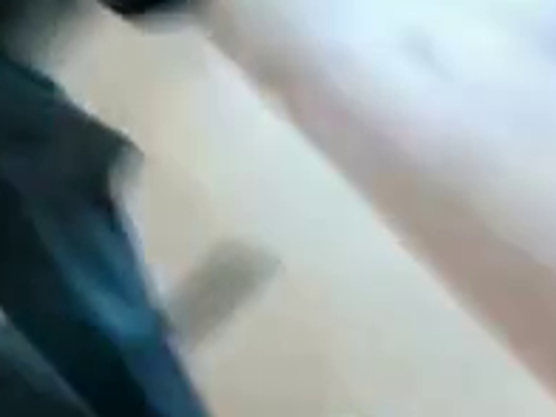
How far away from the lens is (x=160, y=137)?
356 mm

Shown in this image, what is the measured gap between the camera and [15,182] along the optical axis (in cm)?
14.1

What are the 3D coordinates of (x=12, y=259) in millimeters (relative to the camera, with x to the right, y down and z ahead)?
(-41, 8, 139)

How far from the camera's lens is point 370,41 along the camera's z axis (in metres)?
0.382

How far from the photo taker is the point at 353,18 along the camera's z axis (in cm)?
39.8

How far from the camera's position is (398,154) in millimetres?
323

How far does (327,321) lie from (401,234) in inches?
1.61

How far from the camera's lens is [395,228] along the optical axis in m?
0.294

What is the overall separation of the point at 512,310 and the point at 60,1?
0.513ft

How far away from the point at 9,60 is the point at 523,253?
174 millimetres

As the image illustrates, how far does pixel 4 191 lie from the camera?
14.0 cm

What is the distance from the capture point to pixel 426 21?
15.15 inches

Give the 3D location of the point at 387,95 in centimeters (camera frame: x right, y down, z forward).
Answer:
(3.6, -3.9, 35.1)

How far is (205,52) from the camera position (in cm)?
39.9

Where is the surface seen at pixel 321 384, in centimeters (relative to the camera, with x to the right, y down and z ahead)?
(1.1, 4.7, 25.0)
